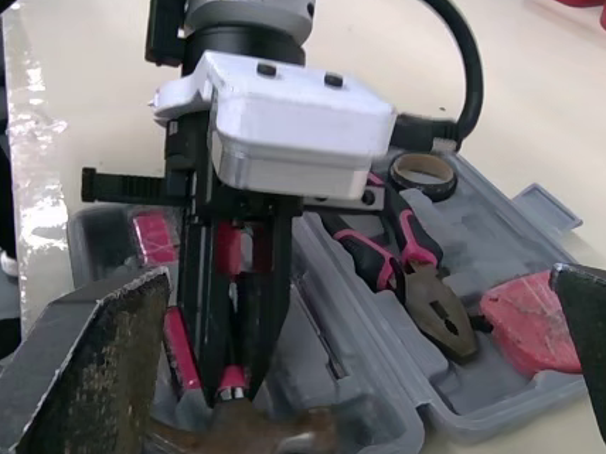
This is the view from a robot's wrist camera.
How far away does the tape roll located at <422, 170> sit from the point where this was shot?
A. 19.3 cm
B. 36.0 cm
B
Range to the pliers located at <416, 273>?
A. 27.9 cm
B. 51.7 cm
A
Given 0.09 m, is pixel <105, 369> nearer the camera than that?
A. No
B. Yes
B
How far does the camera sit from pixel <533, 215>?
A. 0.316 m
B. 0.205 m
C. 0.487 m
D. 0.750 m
A
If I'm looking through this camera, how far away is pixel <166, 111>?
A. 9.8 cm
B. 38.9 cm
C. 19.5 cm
C
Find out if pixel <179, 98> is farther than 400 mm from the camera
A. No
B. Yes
A
